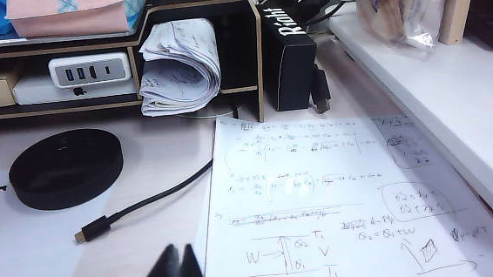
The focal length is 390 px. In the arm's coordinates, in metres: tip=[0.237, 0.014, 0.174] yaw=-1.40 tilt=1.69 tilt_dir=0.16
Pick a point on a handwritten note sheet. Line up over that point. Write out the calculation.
Handwritten note sheet: at (341, 212)
Going straight down, the gripper lands: below the image
Gap right in the image ≈ 0.088 m
Gap up in the image ≈ 0.174 m
Image right, in the arm's axes = (cos(yaw), sin(yaw)) = (cos(-1.40), sin(-1.40)) = (0.170, -0.985)
Image up, in the arm's axes = (-sin(yaw), cos(yaw)) = (0.985, 0.170)
Move = gap right * image right + gap up * image up = 0.088 * (0.170, -0.985) + 0.174 * (0.985, 0.170) = (0.186, -0.057) m
Target = tip + move = (0.237, 0.014) + (0.186, -0.057) = (0.423, -0.043) m
Distance to move = sqrt(0.186^2 + (-0.057)^2) = 0.195 m
Already lined up (within 0.02 m)? 0.195 >= 0.02, so no
